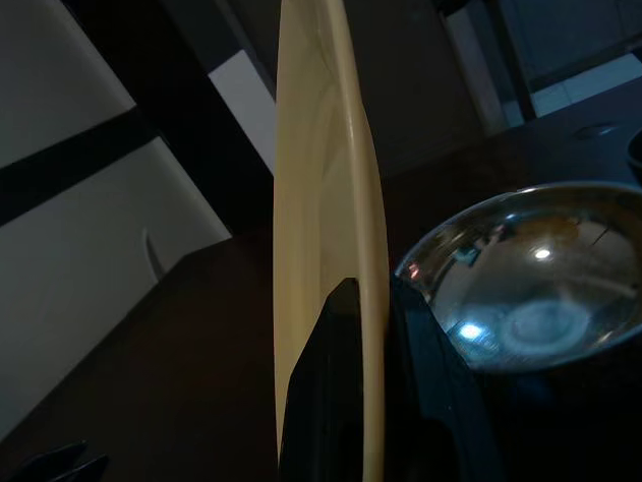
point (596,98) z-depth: 49.5 centimetres.
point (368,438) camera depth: 6.3 centimetres.
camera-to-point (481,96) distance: 97.8 centimetres.
